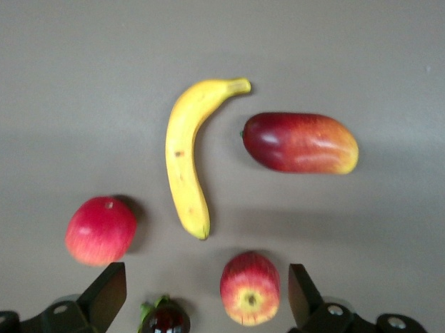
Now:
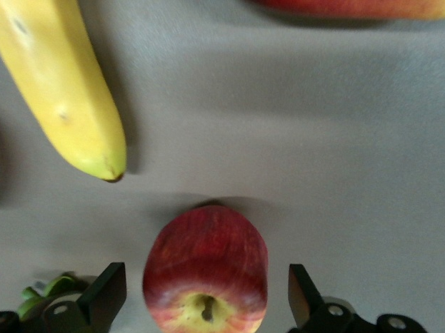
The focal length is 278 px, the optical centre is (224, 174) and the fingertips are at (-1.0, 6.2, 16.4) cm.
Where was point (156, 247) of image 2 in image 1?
[225, 271]
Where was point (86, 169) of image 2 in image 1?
[193, 233]
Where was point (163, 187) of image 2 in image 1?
[225, 243]
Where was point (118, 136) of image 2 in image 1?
[208, 218]
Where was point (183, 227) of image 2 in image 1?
[238, 260]
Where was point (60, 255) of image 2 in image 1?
[163, 283]
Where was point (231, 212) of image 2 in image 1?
[259, 256]
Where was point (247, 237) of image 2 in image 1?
[269, 267]
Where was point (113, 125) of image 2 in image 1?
[207, 213]
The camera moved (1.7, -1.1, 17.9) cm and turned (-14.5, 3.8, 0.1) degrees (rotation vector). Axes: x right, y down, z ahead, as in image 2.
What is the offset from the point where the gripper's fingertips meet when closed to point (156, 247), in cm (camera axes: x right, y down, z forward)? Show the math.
In image 1: (225, 271)
Lens distortion: small
Corrected for the turn = (225, 271) rotated by (14.5, -3.8, -0.1) degrees = (207, 197)
Shift in x = 207 − 156 = 51 px
Pixels from centre = 207 − 224 = -17 px
Depth = (focal length × move right − pixels from centre × move ahead) ÷ shift = (278 × 1.7 − (-17) × 17.9) ÷ 51 = (472.6 − (-304.3)) ÷ 51 = 776.9 ÷ 51 = 15.2 cm
Right of the camera = (x − centre x) × depth ÷ focal length = (156 − 224) × 15.2 ÷ 278 = -3.7 cm
Down from the camera = (y − centre y) × depth ÷ focal length = (247 − 174) × 15.2 ÷ 278 = 4.0 cm
Offset = (right, down, depth) − fingertips = (-3.7, 4.0, 15.2) − (-1.0, 6.2, 16.4) = (-2.7, -2.2, -1.2) cm
Would the fingertips close on that exact spot? no
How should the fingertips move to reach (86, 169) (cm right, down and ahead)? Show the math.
In image 1: (193, 233)
Lens distortion: small
Corrected for the turn = (193, 233) rotated by (14.5, -3.8, -0.1) degrees = (175, 162)
Shift in x = 175 − 86 = 89 px
Pixels from centre = 175 − 224 = -49 px
Depth = (focal length × move right − pixels from centre × move ahead) ÷ shift = (278 × 1.7 − (-49) × 17.9) ÷ 89 = (472.6 − (-877.1)) ÷ 89 = 1349.7 ÷ 89 = 15.2 cm
Right of the camera = (x − centre x) × depth ÷ focal length = (86 − 224) × 15.2 ÷ 278 = -7.5 cm
Down from the camera = (y − centre y) × depth ÷ focal length = (169 − 174) × 15.2 ÷ 278 = -0.3 cm
Offset = (right, down, depth) − fingertips = (-7.5, -0.3, 15.2) − (-1.0, 6.2, 16.4) = (-6.5, -6.5, -1.2) cm
Would the fingertips close on that exact spot? no
